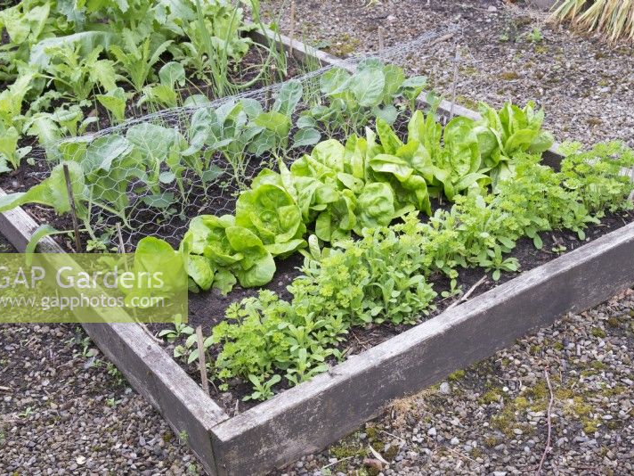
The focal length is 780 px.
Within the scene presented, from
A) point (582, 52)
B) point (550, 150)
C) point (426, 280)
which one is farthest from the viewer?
point (582, 52)

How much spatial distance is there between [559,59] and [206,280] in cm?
317

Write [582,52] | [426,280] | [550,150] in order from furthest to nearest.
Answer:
[582,52]
[550,150]
[426,280]

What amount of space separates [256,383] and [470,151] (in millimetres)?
1510

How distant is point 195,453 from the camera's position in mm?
2519

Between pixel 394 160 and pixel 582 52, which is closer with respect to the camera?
pixel 394 160

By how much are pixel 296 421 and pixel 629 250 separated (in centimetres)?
153

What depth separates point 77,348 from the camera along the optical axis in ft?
10.1

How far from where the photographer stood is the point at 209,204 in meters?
3.45

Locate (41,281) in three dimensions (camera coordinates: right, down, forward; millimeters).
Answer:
(-1167, 183, 3332)

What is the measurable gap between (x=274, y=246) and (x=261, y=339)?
584 millimetres

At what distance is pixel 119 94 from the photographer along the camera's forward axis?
379 centimetres

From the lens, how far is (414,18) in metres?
5.78

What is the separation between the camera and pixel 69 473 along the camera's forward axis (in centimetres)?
255

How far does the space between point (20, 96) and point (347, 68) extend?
5.66 feet

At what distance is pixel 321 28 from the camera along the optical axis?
5.72 metres

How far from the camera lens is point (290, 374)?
2.56m

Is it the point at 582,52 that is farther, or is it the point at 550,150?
the point at 582,52

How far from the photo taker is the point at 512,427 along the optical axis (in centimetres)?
260

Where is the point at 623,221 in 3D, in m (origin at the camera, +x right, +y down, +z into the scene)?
(1.28, -0.07, 3.24)

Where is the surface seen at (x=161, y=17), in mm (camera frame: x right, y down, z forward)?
(-874, -1240, 4415)

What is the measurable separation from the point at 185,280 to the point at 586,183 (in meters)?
1.66

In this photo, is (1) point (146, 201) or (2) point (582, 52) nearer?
(1) point (146, 201)
